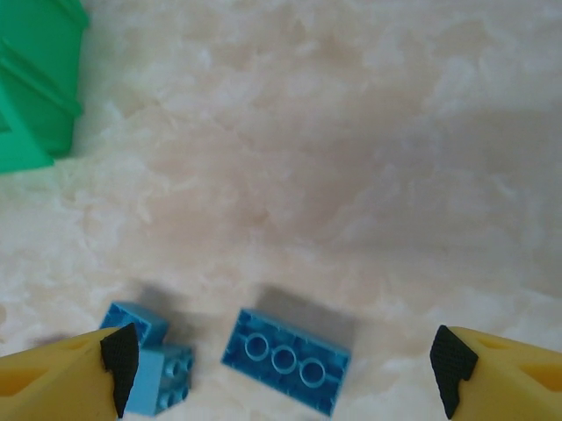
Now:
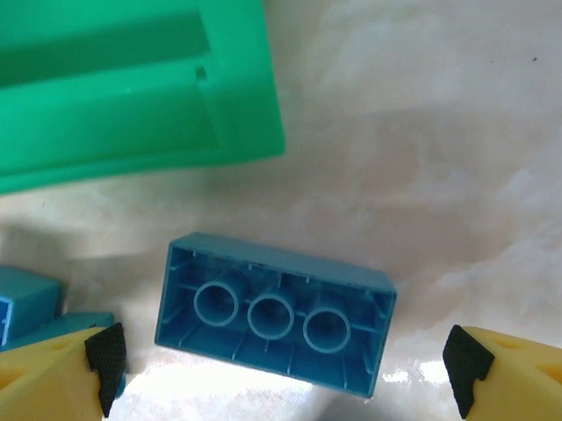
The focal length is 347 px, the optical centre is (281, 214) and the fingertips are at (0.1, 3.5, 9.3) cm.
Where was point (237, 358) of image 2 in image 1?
[262, 379]
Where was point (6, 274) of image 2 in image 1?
[145, 311]
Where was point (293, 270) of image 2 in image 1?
[301, 335]
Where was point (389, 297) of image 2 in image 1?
[347, 360]
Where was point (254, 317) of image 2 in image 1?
[275, 359]
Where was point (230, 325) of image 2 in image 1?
[261, 364]
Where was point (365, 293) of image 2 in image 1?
[335, 355]
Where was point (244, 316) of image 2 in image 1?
[270, 357]
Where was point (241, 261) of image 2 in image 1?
[274, 326]
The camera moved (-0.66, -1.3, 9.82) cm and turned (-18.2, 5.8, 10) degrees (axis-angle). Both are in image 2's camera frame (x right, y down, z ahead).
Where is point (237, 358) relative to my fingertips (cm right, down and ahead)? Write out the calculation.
Same point in image 1: (262, 379)
Lens distortion: small
Without the rotation = (262, 379) rotated by (18.2, -5.8, -10) degrees = (247, 263)
Disparity in y = 263 - 358 = -95 px
Pixels from centre = 263 - 214 = 49 px
Depth = (focal length * move down - pixels from centre * move ahead) / disparity = (347 * (-1.3) - 49 * 9.82) / (-95) = (-451.1 - 481.18) / (-95) = -932.28 / (-95) = 9.8 cm
Right of the camera = (x - centre x) * depth / focal length = (237 - 281) * 9.8 / 347 = -1.2 cm
Down from the camera = (y - centre y) * depth / focal length = (358 - 214) * 9.8 / 347 = 4.1 cm
Offset = (right, down, depth) - fingertips = (-1.2, 4.1, 9.8) - (0.1, 3.5, 9.3) = (-1.3, 0.6, 0.5) cm
Is that point where the fingertips would close? yes
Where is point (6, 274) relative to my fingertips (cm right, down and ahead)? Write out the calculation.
Same point in image 1: (145, 311)
Lens distortion: small
Without the rotation = (145, 311) rotated by (18.2, -5.8, -10) degrees = (120, 225)
Disparity in x = 120 - 6 = 114 px
Pixels from centre = 120 - 281 = -161 px
Depth = (focal length * move right - pixels from centre * move ahead) / disparity = (347 * (-0.66) - (-161) * 9.82) / 114 = (-229.02 - (-1581.02)) / 114 = 1352 / 114 = 11.9 cm
Right of the camera ~ -9.6 cm
Down from the camera ~ 2.1 cm
Offset = (right, down, depth) - fingertips = (-9.6, 2.1, 11.9) - (0.1, 3.5, 9.3) = (-9.7, -1.4, 2.6) cm
Is that point where the fingertips would close? no
